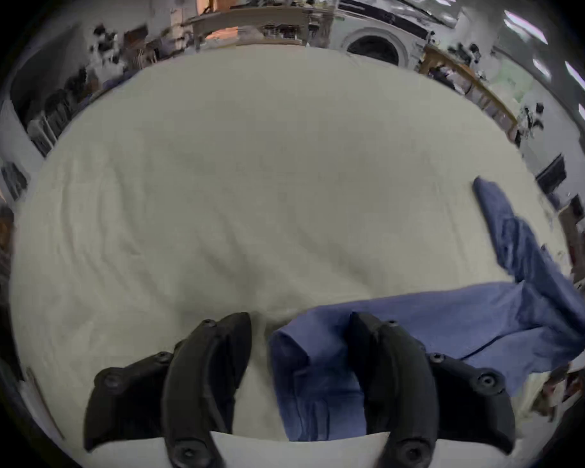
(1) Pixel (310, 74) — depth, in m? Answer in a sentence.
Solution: Seen from the camera, pixel (310, 74) lies at a depth of 0.205 m.
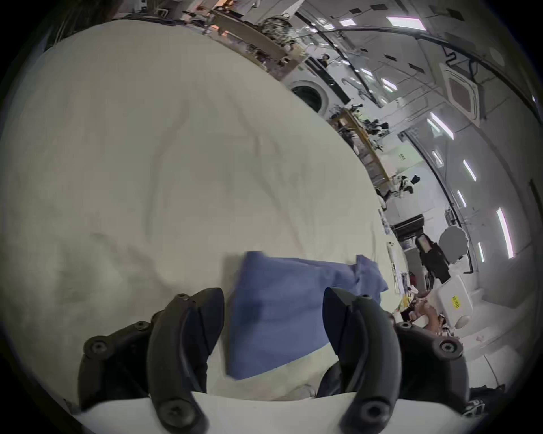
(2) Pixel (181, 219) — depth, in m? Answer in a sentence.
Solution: Seen from the camera, pixel (181, 219) lies at a depth of 0.139 m.
